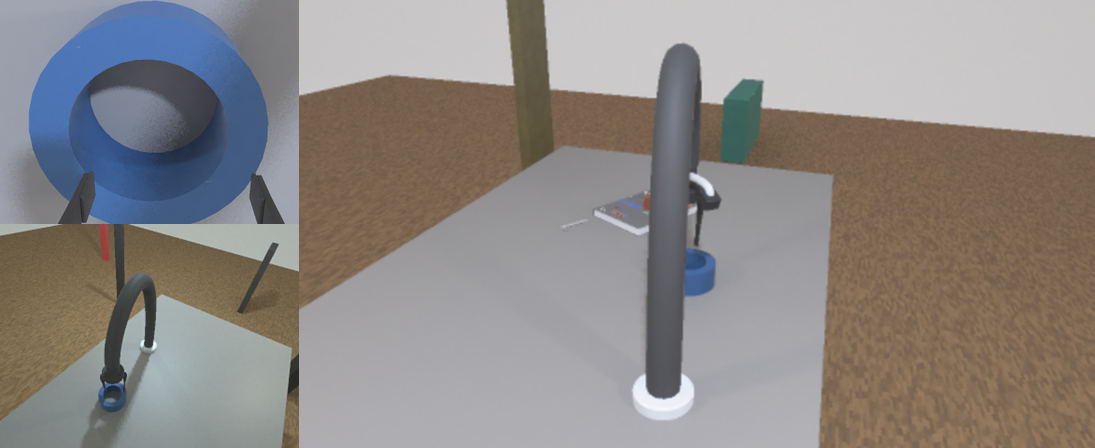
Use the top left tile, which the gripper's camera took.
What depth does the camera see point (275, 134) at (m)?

0.226 m from the camera.

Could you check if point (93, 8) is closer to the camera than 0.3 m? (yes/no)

yes

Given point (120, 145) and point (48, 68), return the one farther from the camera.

Point (120, 145).

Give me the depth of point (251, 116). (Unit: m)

0.169 m from the camera.

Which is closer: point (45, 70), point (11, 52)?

Pretty sure it's point (45, 70).

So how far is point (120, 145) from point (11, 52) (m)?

I'd say 0.084 m.

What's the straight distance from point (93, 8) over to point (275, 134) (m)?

roughly 0.132 m

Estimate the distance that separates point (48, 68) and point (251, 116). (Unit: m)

Around 0.095 m, point to point.

